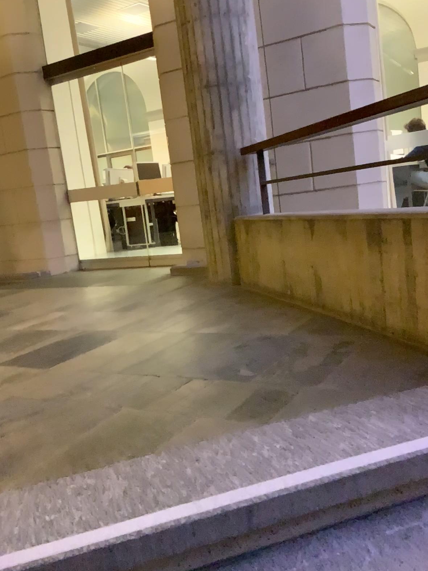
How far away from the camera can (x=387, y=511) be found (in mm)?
1425

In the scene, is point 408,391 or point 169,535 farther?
point 408,391

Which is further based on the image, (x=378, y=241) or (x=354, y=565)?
(x=378, y=241)

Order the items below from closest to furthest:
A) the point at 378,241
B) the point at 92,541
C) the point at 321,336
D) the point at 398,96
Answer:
the point at 92,541
the point at 398,96
the point at 378,241
the point at 321,336

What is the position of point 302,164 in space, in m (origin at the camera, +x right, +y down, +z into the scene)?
(0.68, -0.92, 4.44)

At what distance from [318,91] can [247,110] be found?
86 centimetres

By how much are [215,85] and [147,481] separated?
3.06 metres

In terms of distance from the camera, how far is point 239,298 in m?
3.59

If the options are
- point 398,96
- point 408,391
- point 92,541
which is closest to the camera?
point 92,541

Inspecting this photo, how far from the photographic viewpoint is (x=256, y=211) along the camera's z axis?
394 cm

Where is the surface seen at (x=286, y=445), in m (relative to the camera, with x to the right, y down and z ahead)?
(0.19, 0.42, 1.52)

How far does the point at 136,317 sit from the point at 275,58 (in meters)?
2.47

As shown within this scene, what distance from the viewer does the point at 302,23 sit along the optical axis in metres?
4.39

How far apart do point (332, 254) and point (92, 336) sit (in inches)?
51.1

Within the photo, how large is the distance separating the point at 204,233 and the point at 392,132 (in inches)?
76.3

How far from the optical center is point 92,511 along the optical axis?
131 centimetres

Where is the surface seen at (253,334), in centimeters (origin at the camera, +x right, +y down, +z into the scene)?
(18, 23, 271)

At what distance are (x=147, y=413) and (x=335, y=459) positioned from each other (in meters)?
0.69

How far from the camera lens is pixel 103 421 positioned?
1.84m

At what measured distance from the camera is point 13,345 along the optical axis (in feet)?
10.1

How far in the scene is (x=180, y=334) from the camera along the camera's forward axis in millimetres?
2875

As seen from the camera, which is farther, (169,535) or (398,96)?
(398,96)

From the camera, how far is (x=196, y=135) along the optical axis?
407cm
